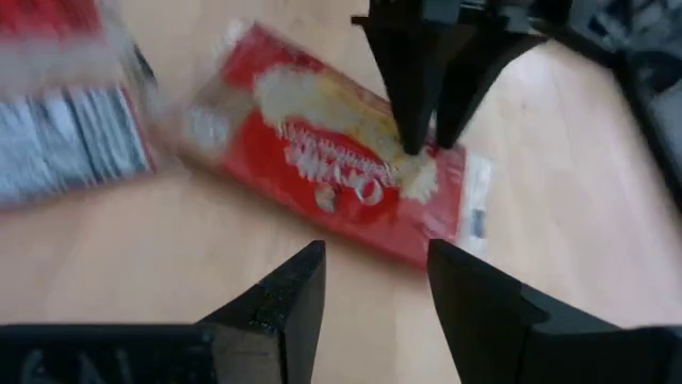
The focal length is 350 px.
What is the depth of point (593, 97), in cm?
36.4
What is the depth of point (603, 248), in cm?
25.1
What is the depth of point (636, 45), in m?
0.407
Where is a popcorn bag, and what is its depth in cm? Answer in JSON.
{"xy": [288, 127], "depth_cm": 17.0}
